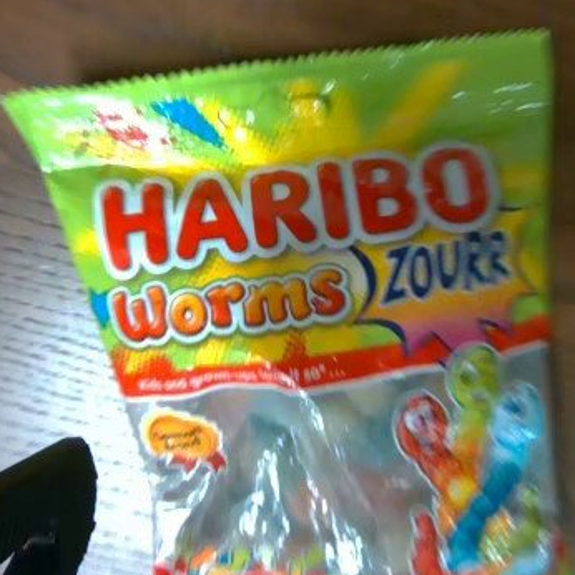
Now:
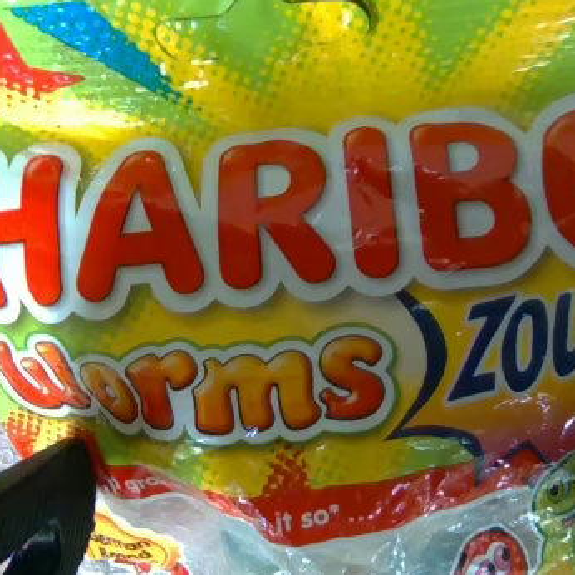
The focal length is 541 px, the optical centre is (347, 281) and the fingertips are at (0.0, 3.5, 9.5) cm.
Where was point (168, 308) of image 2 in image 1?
[228, 260]
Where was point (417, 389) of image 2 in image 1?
[363, 297]
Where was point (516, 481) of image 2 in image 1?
[432, 360]
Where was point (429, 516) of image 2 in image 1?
[379, 374]
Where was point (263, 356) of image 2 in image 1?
[280, 281]
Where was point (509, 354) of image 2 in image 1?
[412, 277]
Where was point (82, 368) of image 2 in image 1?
[176, 298]
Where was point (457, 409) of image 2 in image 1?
[387, 309]
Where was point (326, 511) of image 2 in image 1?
[317, 367]
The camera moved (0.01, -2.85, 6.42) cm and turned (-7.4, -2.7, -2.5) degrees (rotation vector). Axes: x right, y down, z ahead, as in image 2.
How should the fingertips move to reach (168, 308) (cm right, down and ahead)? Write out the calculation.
Match in image 1: (228, 260)
Lens distortion: small
With the camera's turn undone = (228, 260) rotated by (7.4, 2.7, 2.5) degrees = (256, 185)
Shift in y = 185 - 308 = -123 px
Pixels from centre = 185 - 281 = -96 px
Depth = (focal length × move down - pixels from centre × move ahead) / shift = (541 × (-2.85) - (-96) × 6.42) / (-123) = (-1541.85 - (-616.32)) / (-123) = -925.53 / (-123) = 7.5 cm
Right of the camera = (x - centre x) × depth / focal length = (168 - 347) × 7.5 / 541 = -2.5 cm
Down from the camera = (y - centre y) × depth / focal length = (308 - 281) × 7.5 / 541 = 0.4 cm
Offset = (right, down, depth) - fingertips = (-2.5, 0.4, 7.5) - (0.0, 3.5, 9.5) = (-2.5, -3.1, -2.0) cm
Is that point where the fingertips would close? no
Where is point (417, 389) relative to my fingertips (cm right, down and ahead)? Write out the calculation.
Match in image 1: (363, 297)
Lens distortion: small
With the camera's turn undone = (363, 297) rotated by (7.4, 2.7, 2.5) degrees = (390, 228)
Shift in y = 228 - 389 = -161 px
Pixels from centre = 228 - 281 = -53 px
Depth = (focal length × move down - pixels from centre × move ahead) / shift = (541 × (-2.85) - (-53) × 6.42) / (-161) = (-1541.85 - (-340.26)) / (-161) = -1201.59 / (-161) = 7.5 cm
Right of the camera = (x - centre x) × depth / focal length = (417 - 347) × 7.5 / 541 = 1.0 cm
Down from the camera = (y - centre y) × depth / focal length = (389 - 281) × 7.5 / 541 = 1.5 cm
Offset = (right, down, depth) - fingertips = (1.0, 1.5, 7.5) - (0.0, 3.5, 9.5) = (1.0, -2.0, -2.0) cm
Is that point where the fingertips would close? no
